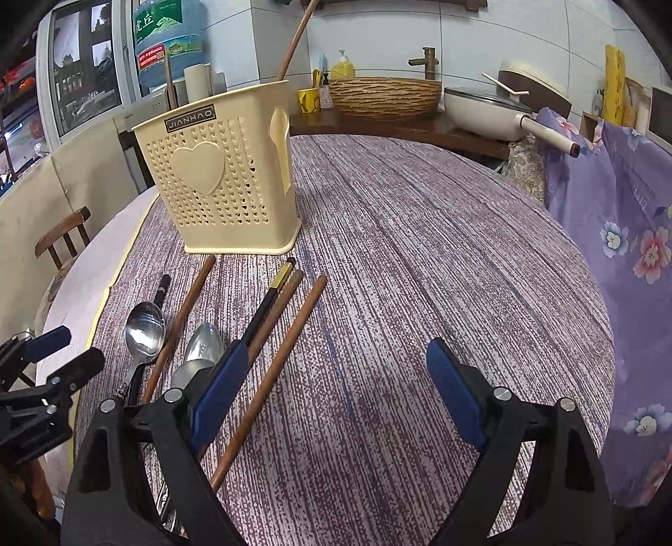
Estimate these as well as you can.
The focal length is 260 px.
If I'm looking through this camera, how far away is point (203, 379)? 76 millimetres
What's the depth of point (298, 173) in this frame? 386 millimetres
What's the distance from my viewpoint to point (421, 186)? 334 millimetres
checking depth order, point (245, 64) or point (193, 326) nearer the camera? point (193, 326)
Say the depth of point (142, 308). 160 millimetres
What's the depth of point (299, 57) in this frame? 815 millimetres
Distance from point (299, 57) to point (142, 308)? 1149 millimetres
